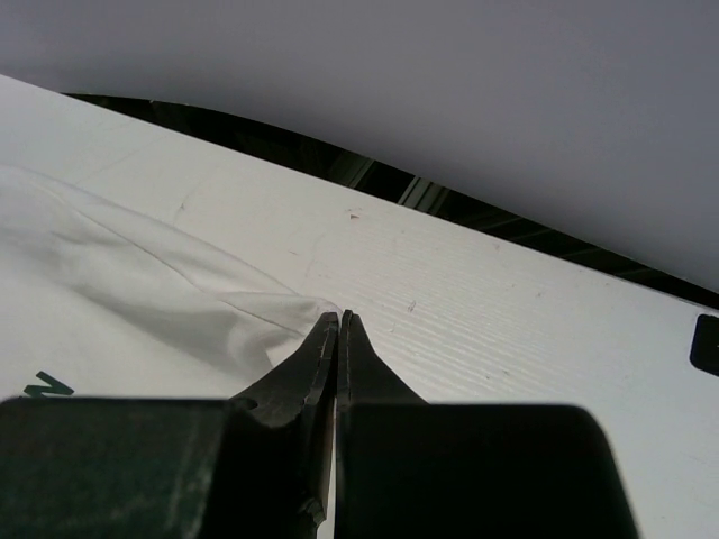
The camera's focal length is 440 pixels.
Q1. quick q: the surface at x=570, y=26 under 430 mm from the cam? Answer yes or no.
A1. yes

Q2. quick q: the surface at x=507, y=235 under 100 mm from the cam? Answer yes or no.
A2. no

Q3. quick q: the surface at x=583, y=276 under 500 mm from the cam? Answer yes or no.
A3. yes

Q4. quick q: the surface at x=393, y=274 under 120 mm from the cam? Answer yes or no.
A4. no

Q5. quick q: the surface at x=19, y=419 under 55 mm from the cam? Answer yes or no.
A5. yes

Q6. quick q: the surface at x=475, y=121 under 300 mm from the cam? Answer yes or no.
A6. yes

